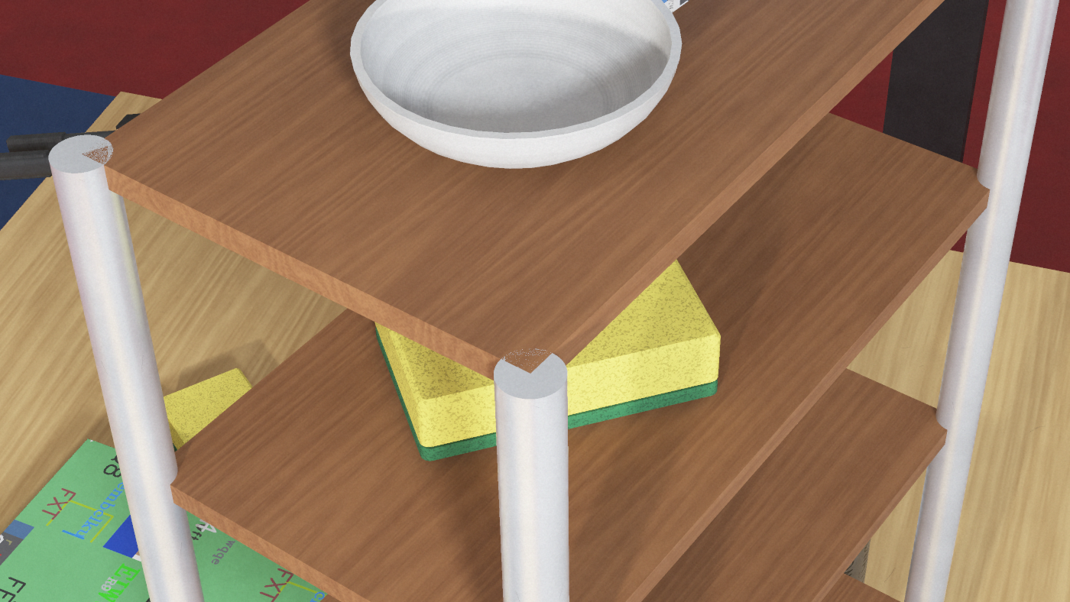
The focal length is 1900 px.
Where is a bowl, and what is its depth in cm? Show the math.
Position in the image: (515, 74)
Edges: (359, 84), (669, 84)
Apparent size = 669 - 359 = 310 px
Physical size ≈ 9.0 cm
Distance = focal length · physical size / apparent size = 1900 · 9.0 / 310 = 55.2 cm
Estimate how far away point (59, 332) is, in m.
1.368
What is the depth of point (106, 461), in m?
1.182
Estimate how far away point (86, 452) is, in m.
1.188
